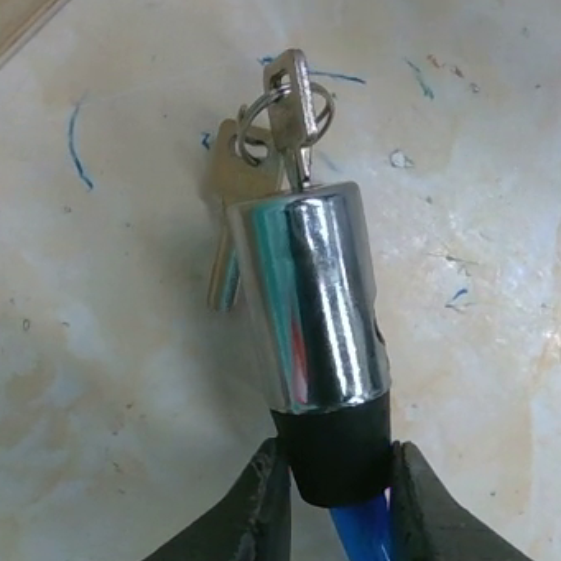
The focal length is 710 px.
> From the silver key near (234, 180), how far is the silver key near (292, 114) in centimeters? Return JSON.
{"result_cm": 2.3}
